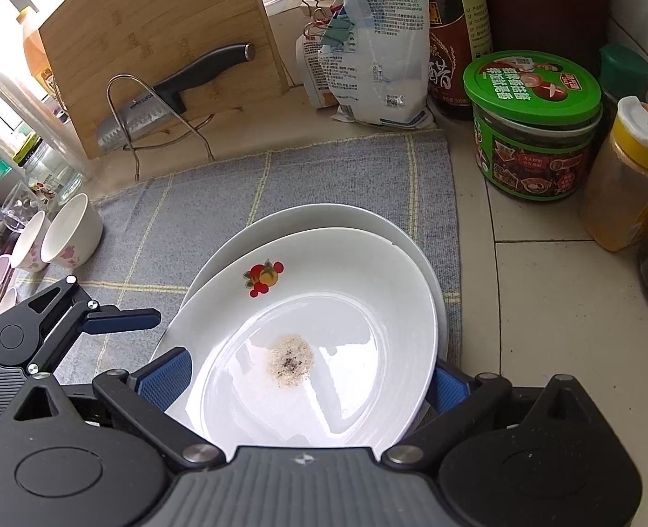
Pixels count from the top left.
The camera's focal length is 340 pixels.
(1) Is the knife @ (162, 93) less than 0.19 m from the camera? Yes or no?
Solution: no
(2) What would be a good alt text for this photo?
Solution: A robot gripper reaches toward a soiled white plate on a cloth-covered kitchen counter.
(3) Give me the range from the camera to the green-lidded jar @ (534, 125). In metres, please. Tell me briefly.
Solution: The distance between the lens and the green-lidded jar @ (534, 125) is 0.166 m.
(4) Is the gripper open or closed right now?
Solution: The gripper is open, with its jaws spread wide apart.
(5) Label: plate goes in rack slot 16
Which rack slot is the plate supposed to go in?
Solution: Slot 16
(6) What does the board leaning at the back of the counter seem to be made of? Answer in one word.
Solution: Wood
